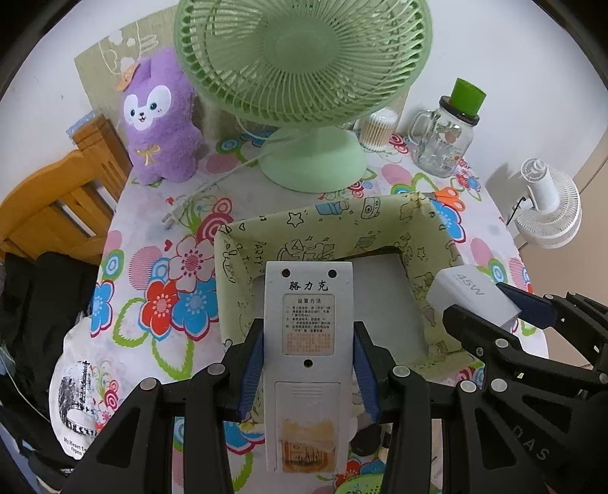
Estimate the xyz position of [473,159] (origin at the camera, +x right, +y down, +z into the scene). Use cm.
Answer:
(48.3, -30.6, 49.3)

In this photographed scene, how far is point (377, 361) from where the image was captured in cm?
8.3

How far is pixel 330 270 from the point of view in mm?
112

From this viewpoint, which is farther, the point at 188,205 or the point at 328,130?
the point at 328,130

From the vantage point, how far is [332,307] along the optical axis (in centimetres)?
10.8

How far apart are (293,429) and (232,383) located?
5.1cm

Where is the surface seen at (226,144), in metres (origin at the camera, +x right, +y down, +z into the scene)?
(-0.145, -0.220, 0.364)

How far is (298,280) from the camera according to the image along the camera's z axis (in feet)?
0.36

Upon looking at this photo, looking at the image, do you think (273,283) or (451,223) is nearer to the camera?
(273,283)

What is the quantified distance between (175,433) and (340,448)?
20.0 centimetres

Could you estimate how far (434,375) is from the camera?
0.476ft

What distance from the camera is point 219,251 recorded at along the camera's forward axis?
6.41 inches

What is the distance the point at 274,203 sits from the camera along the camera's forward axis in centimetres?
30.6

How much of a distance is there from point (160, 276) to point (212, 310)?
8.9 cm

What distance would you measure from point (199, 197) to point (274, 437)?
0.32 meters

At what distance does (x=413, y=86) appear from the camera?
0.31 metres

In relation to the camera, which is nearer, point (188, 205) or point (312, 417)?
point (312, 417)

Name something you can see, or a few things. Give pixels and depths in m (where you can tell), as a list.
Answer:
- wooden chair (57, 193)
- purple plush (159, 121): 0.230 m
- pale green patterned box (323, 224): 0.195 m
- green desk fan (304, 57)
